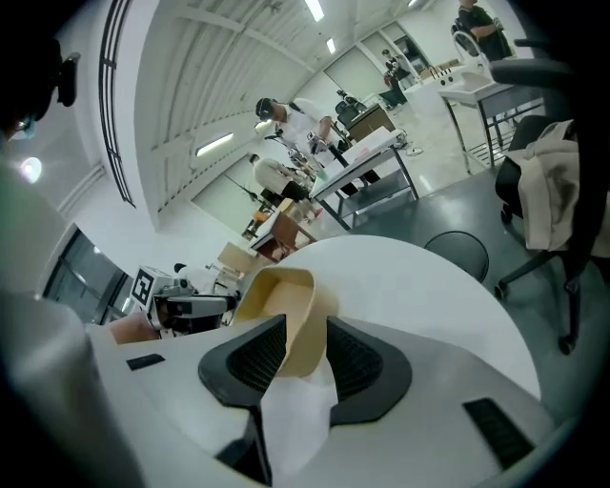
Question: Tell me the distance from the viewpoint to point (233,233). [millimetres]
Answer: Around 3948 mm

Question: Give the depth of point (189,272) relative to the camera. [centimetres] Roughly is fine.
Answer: Around 209 cm

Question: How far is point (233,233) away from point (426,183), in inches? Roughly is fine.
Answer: Around 173 in

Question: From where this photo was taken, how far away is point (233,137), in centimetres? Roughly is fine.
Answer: Around 352 cm

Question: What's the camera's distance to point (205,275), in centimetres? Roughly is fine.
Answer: Around 227 cm

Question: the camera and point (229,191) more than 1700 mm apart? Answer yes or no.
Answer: Yes

